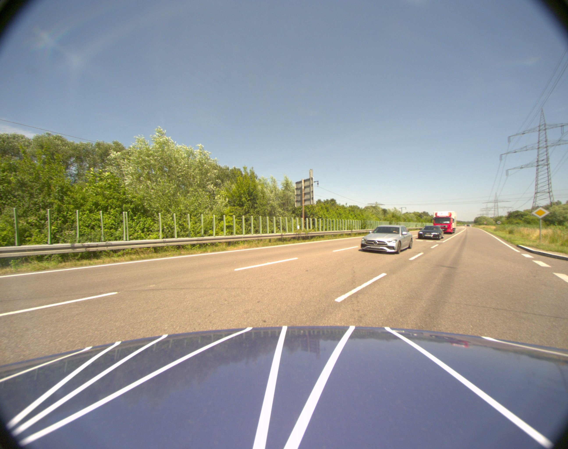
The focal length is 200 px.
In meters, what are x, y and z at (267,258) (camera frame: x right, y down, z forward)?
(-0.83, 1.45, 9.19)

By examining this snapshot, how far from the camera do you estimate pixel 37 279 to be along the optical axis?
5.68 metres

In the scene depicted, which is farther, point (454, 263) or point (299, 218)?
point (299, 218)

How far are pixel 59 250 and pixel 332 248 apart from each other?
12419 mm

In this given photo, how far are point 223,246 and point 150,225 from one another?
4292 mm

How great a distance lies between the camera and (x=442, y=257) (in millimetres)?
10060

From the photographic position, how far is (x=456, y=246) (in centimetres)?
1485

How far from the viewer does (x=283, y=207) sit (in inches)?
849

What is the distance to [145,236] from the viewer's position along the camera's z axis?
10.6 m

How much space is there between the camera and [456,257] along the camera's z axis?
10.0 meters

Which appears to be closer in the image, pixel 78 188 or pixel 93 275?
pixel 93 275

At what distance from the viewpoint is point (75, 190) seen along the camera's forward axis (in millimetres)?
9456

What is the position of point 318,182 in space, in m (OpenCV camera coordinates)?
(5.49, -7.31, 32.70)

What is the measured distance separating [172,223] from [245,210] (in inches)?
199

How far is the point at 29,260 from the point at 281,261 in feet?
26.7

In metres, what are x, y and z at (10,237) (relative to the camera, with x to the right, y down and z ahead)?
(-8.60, 0.34, 6.24)

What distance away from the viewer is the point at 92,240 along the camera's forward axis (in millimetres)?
7590

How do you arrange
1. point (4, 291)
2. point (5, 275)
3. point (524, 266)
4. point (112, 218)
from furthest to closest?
point (112, 218) > point (524, 266) > point (5, 275) > point (4, 291)

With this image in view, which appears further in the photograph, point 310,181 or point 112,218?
point 310,181

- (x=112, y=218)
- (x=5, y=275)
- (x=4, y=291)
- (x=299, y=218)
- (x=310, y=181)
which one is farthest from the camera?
(x=299, y=218)

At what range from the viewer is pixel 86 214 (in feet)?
29.2

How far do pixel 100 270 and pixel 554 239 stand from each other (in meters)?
29.5

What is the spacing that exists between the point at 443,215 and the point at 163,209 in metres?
37.5
